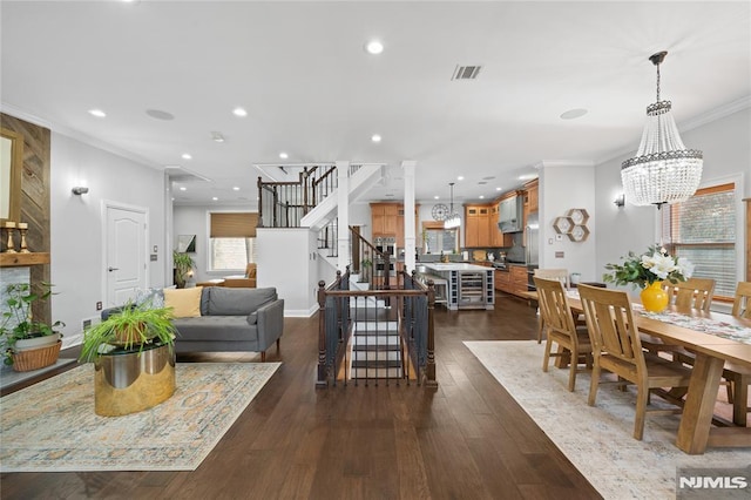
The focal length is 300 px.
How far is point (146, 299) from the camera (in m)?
3.846
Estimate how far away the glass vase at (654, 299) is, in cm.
260.4
